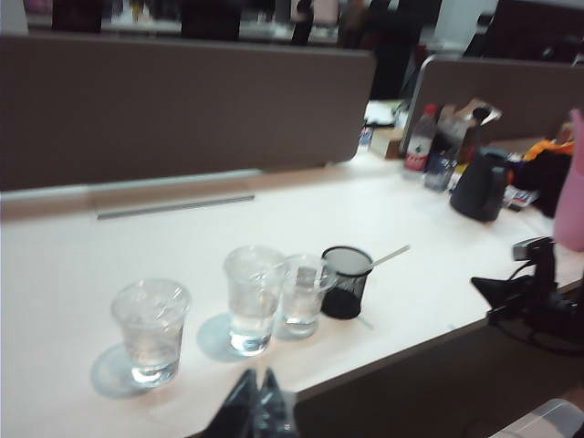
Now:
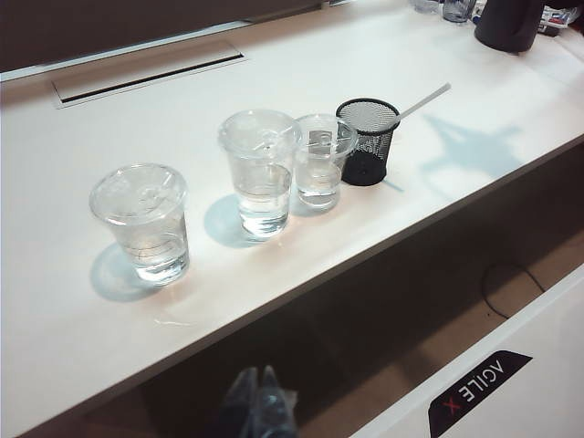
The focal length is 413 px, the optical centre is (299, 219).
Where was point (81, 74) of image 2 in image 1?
[118, 197]
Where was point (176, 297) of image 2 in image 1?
[161, 400]
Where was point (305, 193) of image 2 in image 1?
[288, 320]
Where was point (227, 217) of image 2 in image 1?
[218, 333]
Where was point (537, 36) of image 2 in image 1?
[502, 210]
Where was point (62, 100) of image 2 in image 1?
[99, 217]
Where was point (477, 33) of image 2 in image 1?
[452, 202]
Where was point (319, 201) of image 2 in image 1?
[300, 328]
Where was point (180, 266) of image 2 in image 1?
[169, 373]
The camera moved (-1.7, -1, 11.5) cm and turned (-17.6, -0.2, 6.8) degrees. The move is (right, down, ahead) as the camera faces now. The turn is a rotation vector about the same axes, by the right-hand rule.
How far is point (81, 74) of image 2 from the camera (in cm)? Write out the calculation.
In image 1: (118, 197)
Lens distortion: small
With the camera's turn undone = (118, 197) rotated by (17.6, 0.2, -6.8) degrees = (100, 87)
Disparity in x = 100 − 81 = 19 px
Pixels from centre = 100 − 299 = -199 px
Depth = (focal length × move right − pixels from centre × move ahead) / disparity = (413 × (-1.7) − (-199) × 11.5) / 19 = (-702.1 − (-2288.5)) / 19 = 1586.4 / 19 = 83.5 cm
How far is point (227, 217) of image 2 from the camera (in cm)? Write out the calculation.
In image 1: (218, 333)
Lens distortion: small
With the camera's turn undone = (218, 333) rotated by (17.6, 0.2, -6.8) degrees = (229, 212)
Disparity in y = 212 − 217 = -5 px, too small to triangulate
Estimated depth ≈ 58.3 cm
